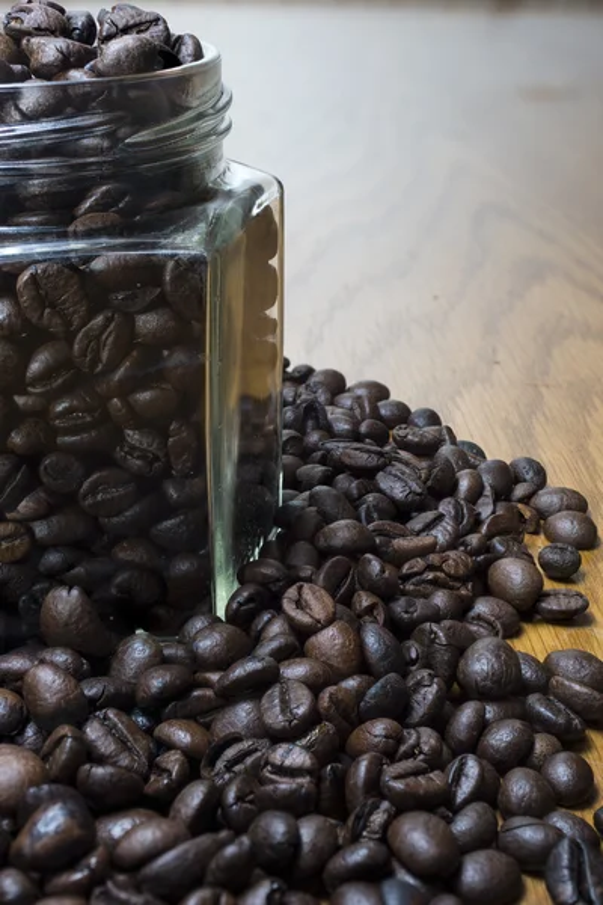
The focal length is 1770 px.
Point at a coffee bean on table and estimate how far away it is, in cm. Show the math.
Pixel: (424, 843)
Endpoints: (394, 821), (456, 869)
Size in the image = √((456 - 394)² + (869 - 821)²) = 78 px
Actual size ≈ 1.1 cm
Distance = focal length · actual size / size in the image = 1770 · 1.1 / 78 = 25.0 cm
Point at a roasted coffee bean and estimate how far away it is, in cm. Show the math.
Pixel: (55, 842)
Endpoints: (14, 863), (89, 815)
Size in the image = √((89 - 14)² + (863 - 815)²) = 89 px
Actual size ≈ 1.2 cm
Distance = focal length · actual size / size in the image = 1770 · 1.2 / 89 = 23.9 cm
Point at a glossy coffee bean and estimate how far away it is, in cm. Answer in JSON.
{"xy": [528, 842], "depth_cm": 24.7}
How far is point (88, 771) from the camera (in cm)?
24.6
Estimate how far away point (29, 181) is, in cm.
26.3
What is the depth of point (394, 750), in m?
0.258
